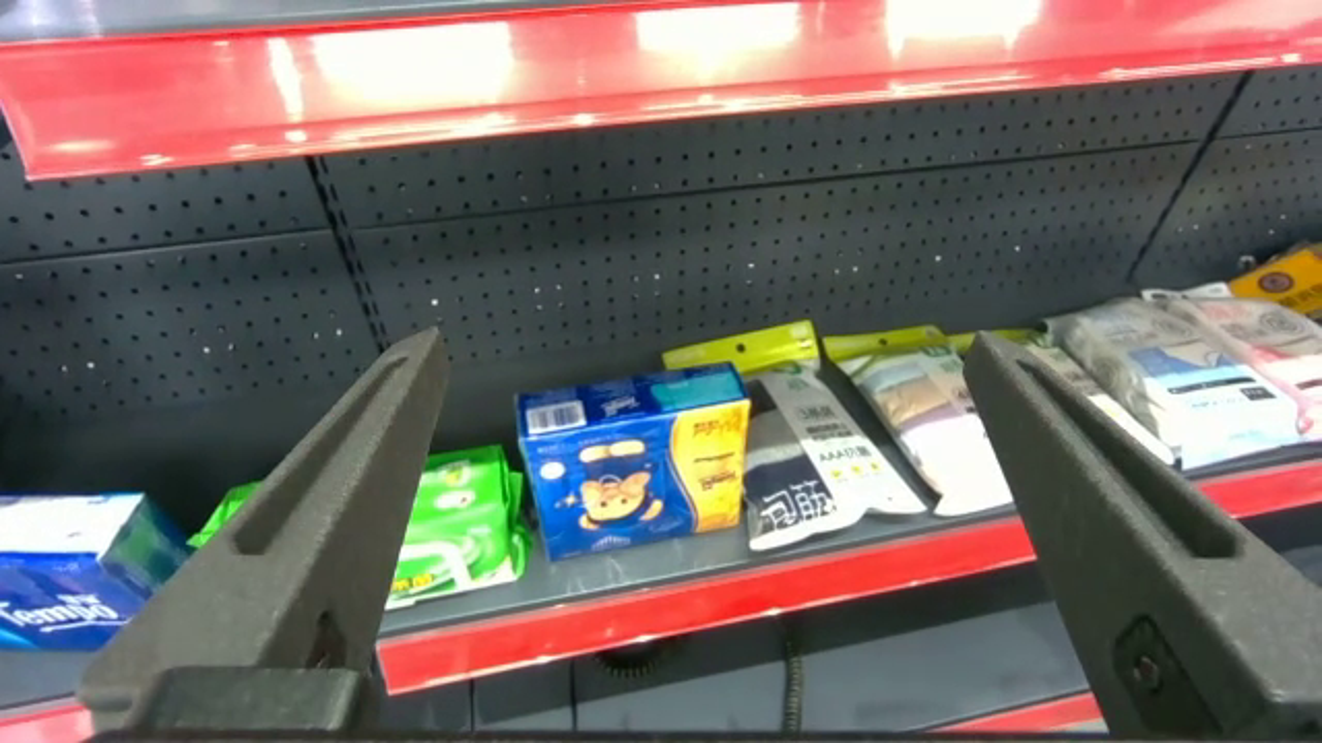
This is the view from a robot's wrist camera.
Relative to the camera, the green wipes pack sits at a depth of 46 centimetres.
The blue box measures 16 centimetres across.
From the viewpoint of this photo, the blue box is 47 centimetres away.
